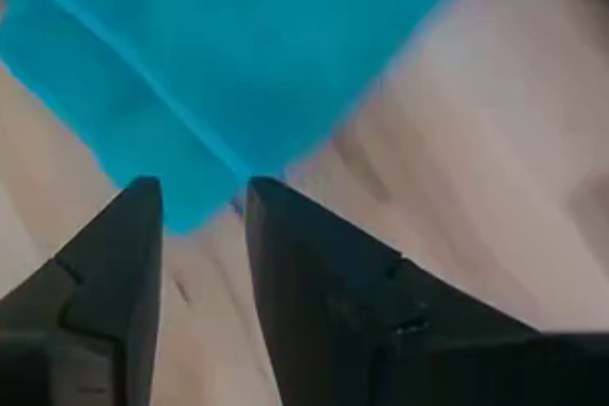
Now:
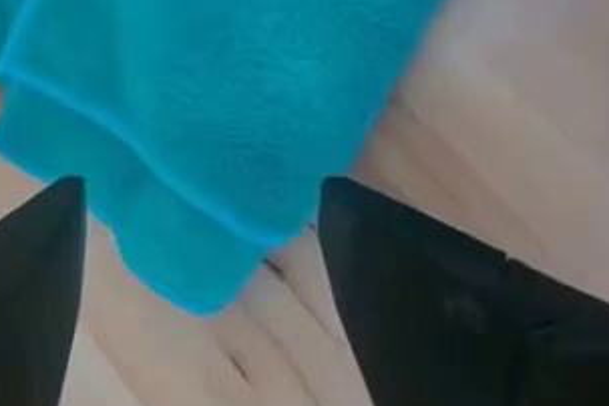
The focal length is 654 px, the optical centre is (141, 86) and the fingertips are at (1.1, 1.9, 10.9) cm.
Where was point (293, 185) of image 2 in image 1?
[288, 135]
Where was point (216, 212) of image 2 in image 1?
[215, 146]
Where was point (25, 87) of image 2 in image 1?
out of view
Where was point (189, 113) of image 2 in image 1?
[209, 56]
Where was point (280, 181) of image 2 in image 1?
[277, 130]
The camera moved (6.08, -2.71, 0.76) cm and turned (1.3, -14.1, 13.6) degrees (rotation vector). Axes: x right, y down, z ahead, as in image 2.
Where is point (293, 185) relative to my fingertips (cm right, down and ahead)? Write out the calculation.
Same point in image 1: (288, 135)
Lens distortion: small
With the camera's turn undone = (288, 135) rotated by (-1.3, 14.1, -13.6) degrees = (480, 95)
Parallax in x = 480 - 293 = 187 px
Pixels from centre = 480 - 141 = 339 px
Depth = (focal length * move right - pixels from centre * move ahead) / parallax = (654 * 6.08 - 339 * 0.76) / 187 = (3976.32 - 257.64) / 187 = 3718.68 / 187 = 19.9 cm
Right of the camera = (x - centre x) * depth / focal length = (293 - 141) * 19.9 / 654 = 4.6 cm
Down from the camera = (y - centre y) * depth / focal length = (185 - 86) * 19.9 / 654 = 3.0 cm
Offset = (right, down, depth) - fingertips = (4.6, 3.0, 19.9) - (1.1, 1.9, 10.9) = (3.5, 1.1, 9.0) cm
Would closing now pinch that exact spot? no
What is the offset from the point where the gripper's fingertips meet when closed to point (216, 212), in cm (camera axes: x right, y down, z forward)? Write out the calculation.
Same point in image 1: (215, 146)
Lens distortion: small
With the camera's turn undone = (215, 146) rotated by (-1.3, 14.1, -13.6) degrees = (400, 125)
Parallax in x = 400 - 216 = 184 px
Pixels from centre = 400 - 141 = 259 px
Depth = (focal length * move right - pixels from centre * move ahead) / parallax = (654 * 6.08 - 259 * 0.76) / 184 = (3976.32 - 196.84) / 184 = 3779.48 / 184 = 20.5 cm
Right of the camera = (x - centre x) * depth / focal length = (216 - 141) * 20.5 / 654 = 2.4 cm
Down from the camera = (y - centre y) * depth / focal length = (212 - 86) * 20.5 / 654 = 3.9 cm
Offset = (right, down, depth) - fingertips = (2.4, 3.9, 20.5) - (1.1, 1.9, 10.9) = (1.3, 2.0, 9.6) cm
Would closing now pinch that exact spot? no
